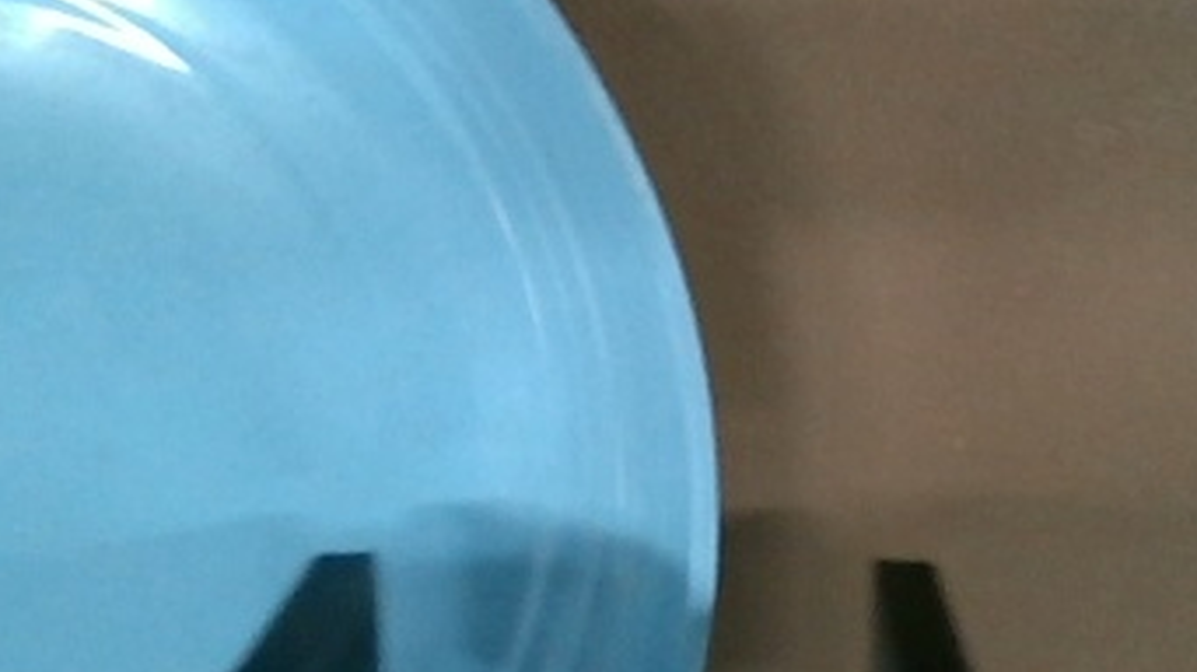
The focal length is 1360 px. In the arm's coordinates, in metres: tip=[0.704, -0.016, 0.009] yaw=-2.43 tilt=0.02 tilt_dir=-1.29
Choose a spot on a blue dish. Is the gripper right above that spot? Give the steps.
Blue dish: at (127, 215)
Spot straight below the gripper: (633, 627)
Gap right in the image ≈ -0.059 m
Gap up in the image ≈ 0.051 m
Image right, in the arm's axes = (cos(yaw), sin(yaw)) = (cos(-2.43), sin(-2.43)) = (-0.757, -0.653)
Image up, in the arm's axes = (-sin(yaw), cos(yaw)) = (0.653, -0.757)
Move = gap right × image right + gap up × image up = -0.059 × (-0.757, -0.653) + 0.051 × (0.653, -0.757) = (0.078, 0.000) m
New position = tip + move = (0.704, -0.016) + (0.078, 0.000) = (0.782, -0.016) m
Distance to move = √(0.078² + 0.000²) = 0.078 m
Lined up (within 0.02 m)? 0.078 ≥ 0.02, so no
